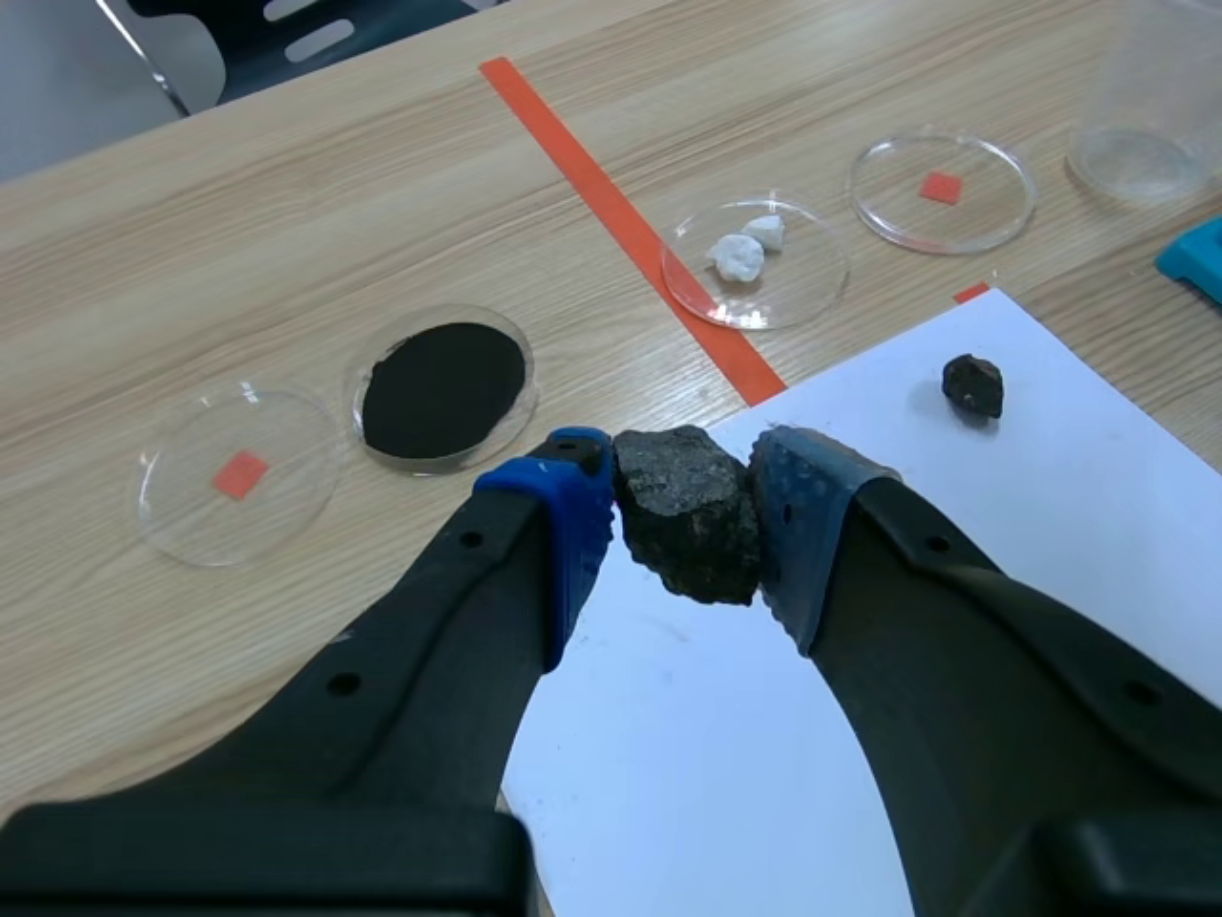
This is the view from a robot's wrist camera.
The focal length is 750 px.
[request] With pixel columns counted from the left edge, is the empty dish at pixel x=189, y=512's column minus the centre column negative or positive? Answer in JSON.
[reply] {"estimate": "negative"}
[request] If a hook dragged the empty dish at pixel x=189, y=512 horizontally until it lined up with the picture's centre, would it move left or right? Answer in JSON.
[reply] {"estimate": "right"}
